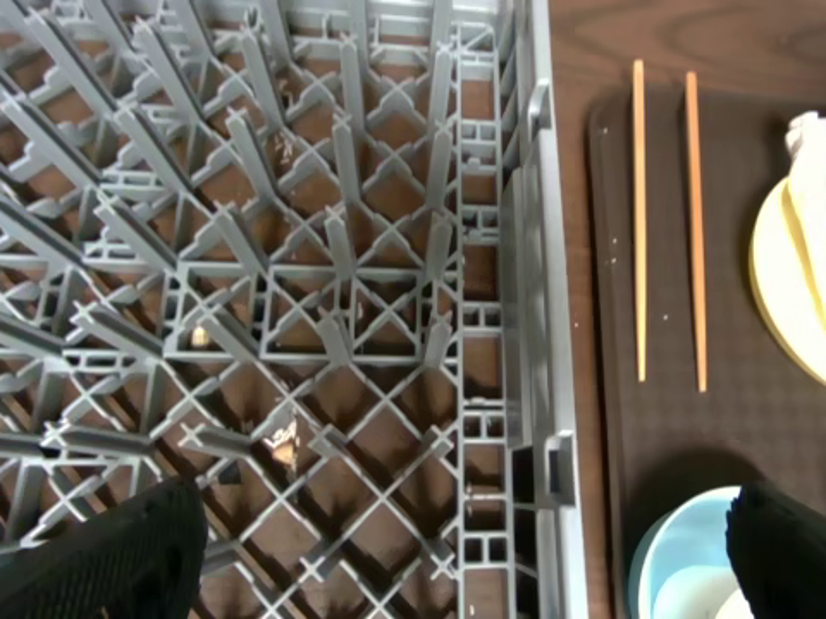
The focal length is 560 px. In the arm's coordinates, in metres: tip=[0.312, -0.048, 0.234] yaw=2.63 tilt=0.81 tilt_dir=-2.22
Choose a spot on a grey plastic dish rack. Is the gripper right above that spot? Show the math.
Grey plastic dish rack: pixel (258, 258)
Spot straight below the gripper: (407, 507)
Gap right in the picture ≈ -0.092 m
Gap up in the picture ≈ 0.134 m
Picture right, in the arm's axes = (cos(yaw), sin(yaw)) = (cos(2.63), sin(2.63)) = (-0.872, 0.490)
Picture up, in the arm's axes = (-sin(yaw), cos(yaw)) = (-0.490, -0.872)
Move = gap right × picture right + gap up × picture up = -0.092 × (-0.872, 0.490) + 0.134 × (-0.490, -0.872) = (0.015, -0.162) m
Target = tip + move = (0.312, -0.048) + (0.015, -0.162) = (0.327, -0.210) m
Distance to move = √(0.015² + (-0.162)²) = 0.163 m
Lined up (within 0.02 m)? 0.163 ≥ 0.02, so no
